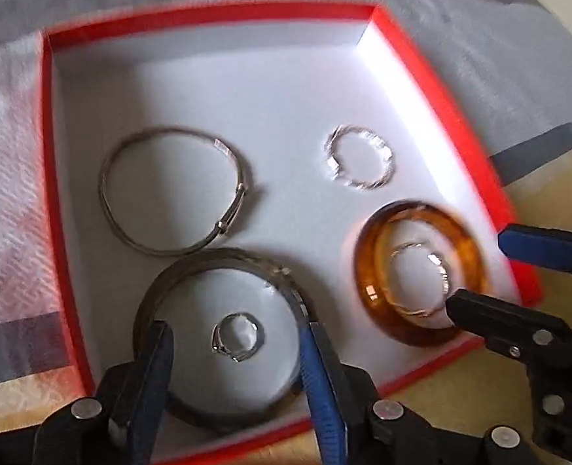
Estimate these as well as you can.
Operator: Camera-to-point column 258, row 117 range? Round it.
Robot: approximately 21cm
Operator: Give the 3D distance separating point column 308, row 192 and the red box located at column 53, row 179. Round it.
Robot: approximately 12cm
Operator: When you look at this picture and think about how far things are from the camera, which would you say is nearer, the red box located at column 53, row 179 or point column 79, row 8?
Robot: the red box located at column 53, row 179
